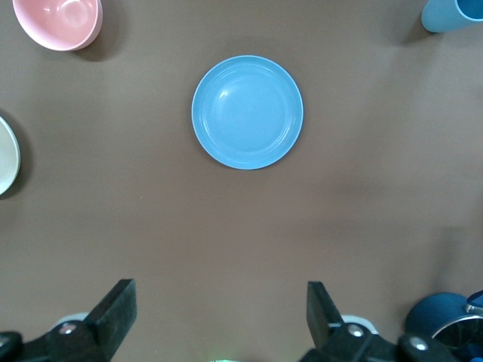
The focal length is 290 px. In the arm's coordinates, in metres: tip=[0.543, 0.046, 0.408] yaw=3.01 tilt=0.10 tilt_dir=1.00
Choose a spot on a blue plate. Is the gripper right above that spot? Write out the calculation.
Blue plate: at (247, 111)
Going straight down, the gripper lands at: (244, 170)
Offset right in the picture ≈ 0.008 m
Offset up in the picture ≈ 0.111 m
Picture right, in the arm's axes = (cos(yaw), sin(yaw)) = (cos(3.01), sin(3.01)) = (-0.991, 0.131)
Picture up, in the arm's axes = (-sin(yaw), cos(yaw)) = (-0.131, -0.991)
Move = offset right · picture right + offset up · picture up = 0.008 · (-0.991, 0.131) + 0.111 · (-0.131, -0.991) = (-0.022, -0.109) m
Goal = tip + move = (0.543, 0.046) + (-0.022, -0.109) = (0.521, -0.063) m
Distance to move = √((-0.022)² + (-0.109)²) = 0.111 m
Lined up (within 0.02 m)? 0.111 ≥ 0.02, so no
